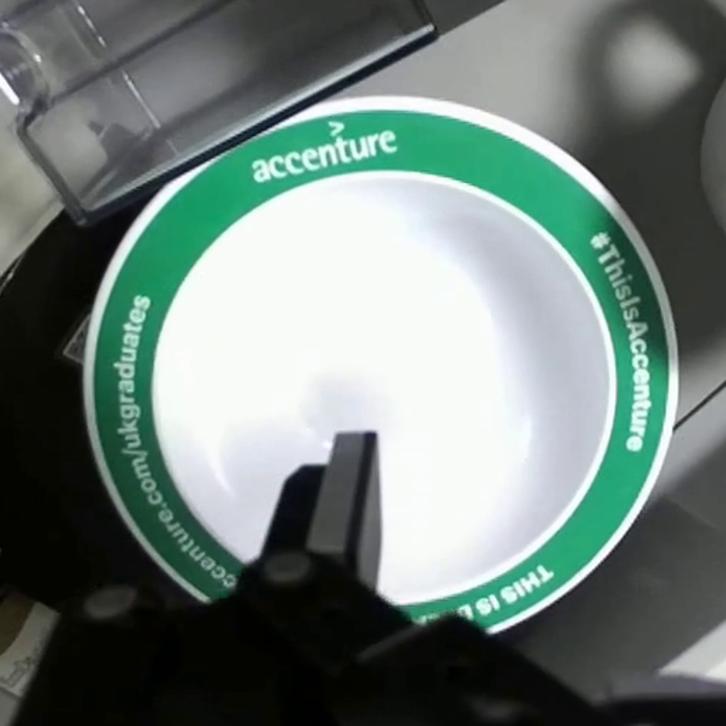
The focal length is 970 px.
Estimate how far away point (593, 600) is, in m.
0.340
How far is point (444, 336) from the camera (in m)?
0.285
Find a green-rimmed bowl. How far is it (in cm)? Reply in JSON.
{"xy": [401, 366], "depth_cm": 28.6}
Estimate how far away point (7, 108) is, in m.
0.220
